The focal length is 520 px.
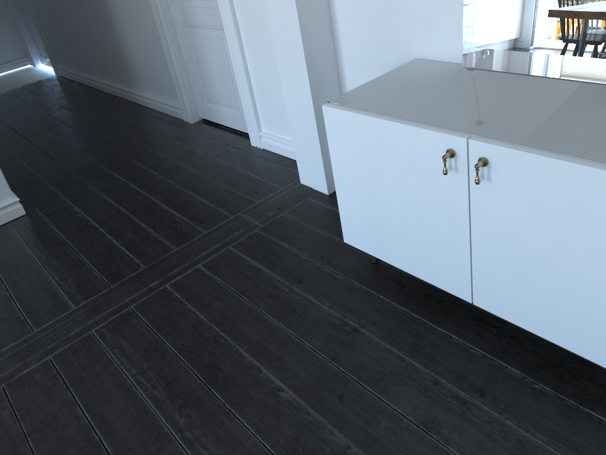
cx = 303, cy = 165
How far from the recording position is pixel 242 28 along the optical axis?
10.1 feet

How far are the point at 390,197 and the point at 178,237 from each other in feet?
4.19

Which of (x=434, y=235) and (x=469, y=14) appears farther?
(x=469, y=14)

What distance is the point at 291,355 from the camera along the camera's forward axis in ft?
6.01

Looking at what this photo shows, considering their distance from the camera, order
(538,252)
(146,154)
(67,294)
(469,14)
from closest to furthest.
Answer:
1. (538,252)
2. (469,14)
3. (67,294)
4. (146,154)

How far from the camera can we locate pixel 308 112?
259cm

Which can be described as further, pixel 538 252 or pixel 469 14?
pixel 469 14

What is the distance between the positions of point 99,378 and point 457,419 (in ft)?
4.09

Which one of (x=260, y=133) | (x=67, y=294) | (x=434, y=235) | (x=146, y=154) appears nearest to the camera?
(x=434, y=235)

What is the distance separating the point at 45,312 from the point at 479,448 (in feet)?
6.02

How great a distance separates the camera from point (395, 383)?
5.43ft

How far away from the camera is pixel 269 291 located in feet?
7.08

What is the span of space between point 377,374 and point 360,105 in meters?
5.50

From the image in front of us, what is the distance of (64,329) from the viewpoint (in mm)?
2153

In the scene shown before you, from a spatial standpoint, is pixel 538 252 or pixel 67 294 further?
pixel 67 294

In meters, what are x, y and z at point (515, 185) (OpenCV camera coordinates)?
(0.58, 0.06, 1.41)

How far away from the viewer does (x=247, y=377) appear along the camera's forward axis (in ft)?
5.83

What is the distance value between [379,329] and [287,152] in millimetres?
1558

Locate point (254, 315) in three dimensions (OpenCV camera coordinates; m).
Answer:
(-0.19, 0.59, 2.04)

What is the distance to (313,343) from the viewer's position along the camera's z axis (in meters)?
1.86

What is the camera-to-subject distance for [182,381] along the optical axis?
1.81 metres

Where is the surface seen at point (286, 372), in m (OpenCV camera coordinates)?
(-0.06, 0.70, 1.77)

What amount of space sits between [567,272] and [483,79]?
258 inches
